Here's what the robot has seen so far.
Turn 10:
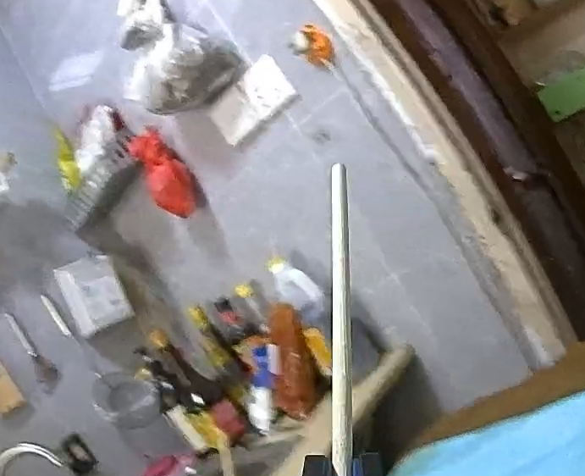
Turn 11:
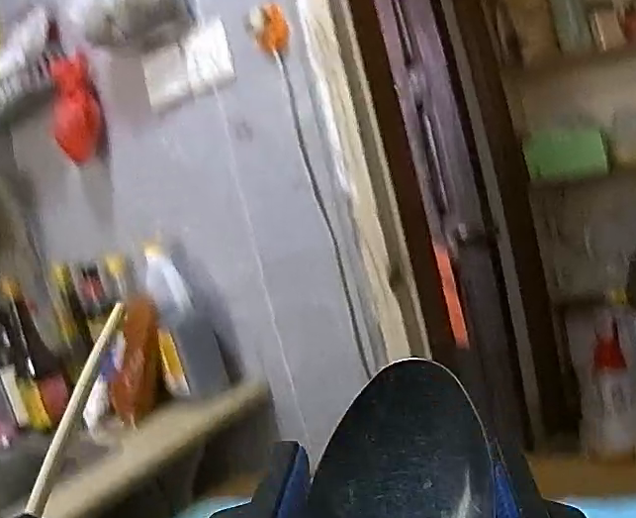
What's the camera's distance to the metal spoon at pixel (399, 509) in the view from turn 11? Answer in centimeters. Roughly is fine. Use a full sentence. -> The z-distance from the camera to the metal spoon at pixel (399, 509) in the view from turn 11 is 10 cm.
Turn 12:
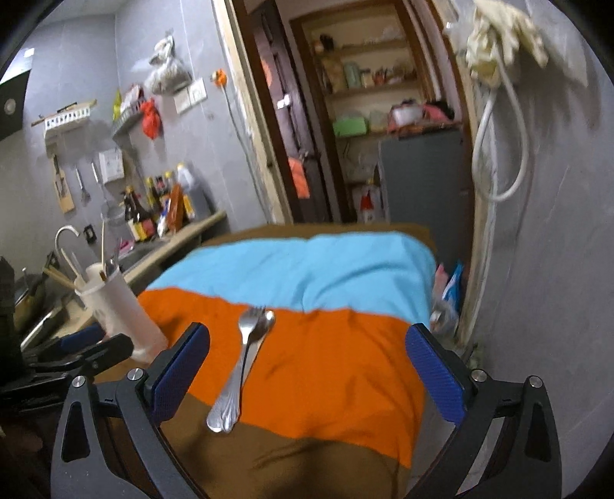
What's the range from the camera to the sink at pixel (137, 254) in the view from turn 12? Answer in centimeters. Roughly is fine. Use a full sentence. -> From the lens, the sink at pixel (137, 254) in the view from turn 12 is about 85 cm away.
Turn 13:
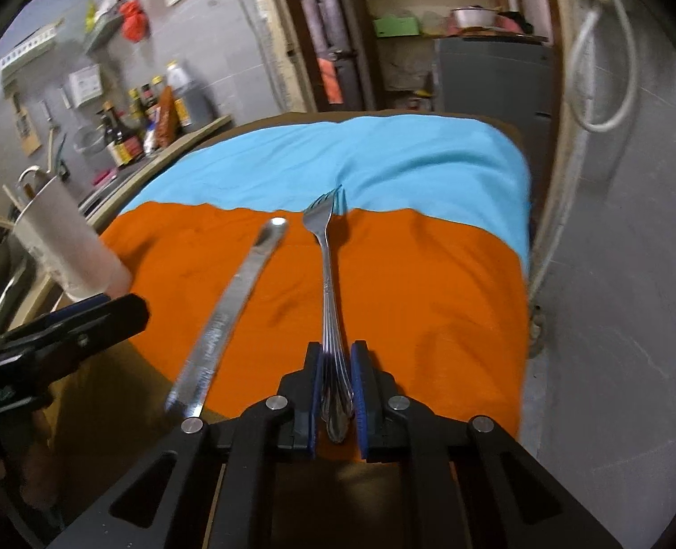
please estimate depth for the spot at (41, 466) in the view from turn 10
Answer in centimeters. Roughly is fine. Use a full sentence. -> The spot at (41, 466) in the view from turn 10 is at a depth of 87 cm.
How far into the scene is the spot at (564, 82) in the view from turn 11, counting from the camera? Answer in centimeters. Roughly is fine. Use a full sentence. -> Relative to the camera, the spot at (564, 82) in the view from turn 11 sits at a depth of 183 cm.
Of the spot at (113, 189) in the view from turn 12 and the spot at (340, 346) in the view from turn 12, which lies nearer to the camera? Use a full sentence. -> In the comparison between the spot at (113, 189) in the view from turn 12 and the spot at (340, 346) in the view from turn 12, the closer to the camera is the spot at (340, 346) in the view from turn 12.
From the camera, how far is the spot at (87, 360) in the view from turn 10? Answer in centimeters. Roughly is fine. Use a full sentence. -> The distance between the lens and the spot at (87, 360) in the view from turn 10 is 104 cm.
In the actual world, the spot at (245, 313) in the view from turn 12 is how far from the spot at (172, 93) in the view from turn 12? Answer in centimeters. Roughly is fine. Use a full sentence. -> Between the spot at (245, 313) in the view from turn 12 and the spot at (172, 93) in the view from turn 12, the distance is 95 cm.
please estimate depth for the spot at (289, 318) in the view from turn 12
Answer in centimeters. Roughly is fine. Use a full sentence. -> Relative to the camera, the spot at (289, 318) in the view from turn 12 sits at a depth of 28 cm.
